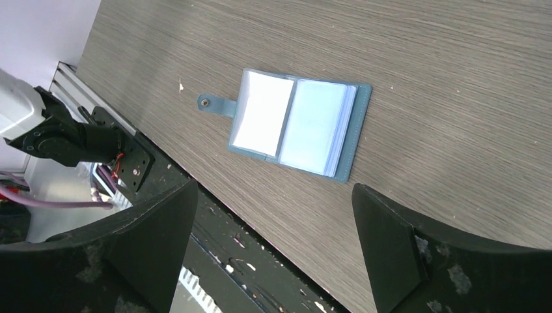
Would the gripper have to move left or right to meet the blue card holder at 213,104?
left
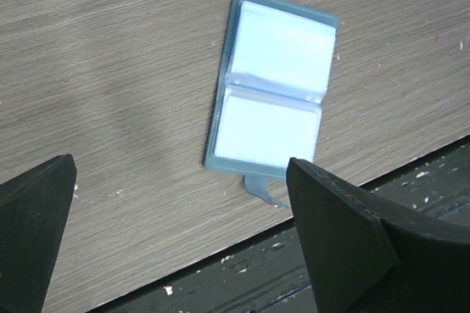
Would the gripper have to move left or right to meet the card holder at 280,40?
right
